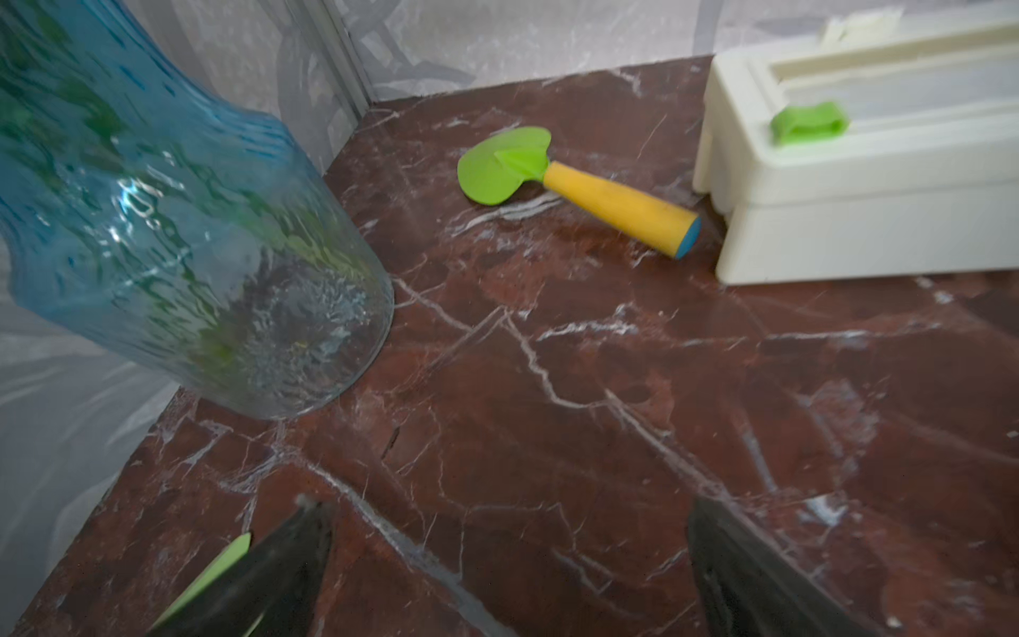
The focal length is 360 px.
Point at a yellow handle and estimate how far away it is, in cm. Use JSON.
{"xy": [656, 222], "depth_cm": 20.4}
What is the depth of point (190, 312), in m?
0.145
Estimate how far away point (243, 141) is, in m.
0.151
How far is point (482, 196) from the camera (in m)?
0.274
